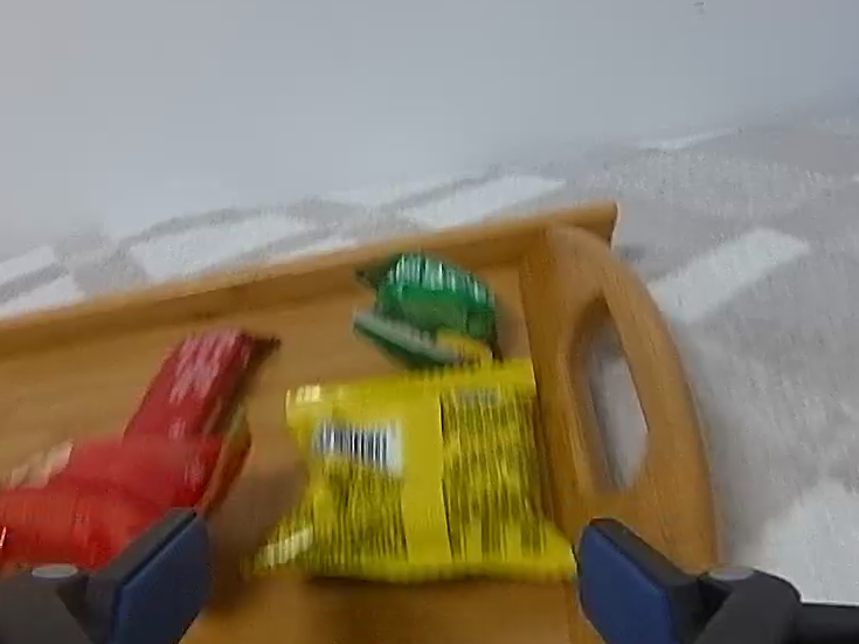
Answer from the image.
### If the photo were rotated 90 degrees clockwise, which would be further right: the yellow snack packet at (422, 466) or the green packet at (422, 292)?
The green packet.

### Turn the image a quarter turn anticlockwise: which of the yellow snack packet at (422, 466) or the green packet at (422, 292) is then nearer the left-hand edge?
The green packet.

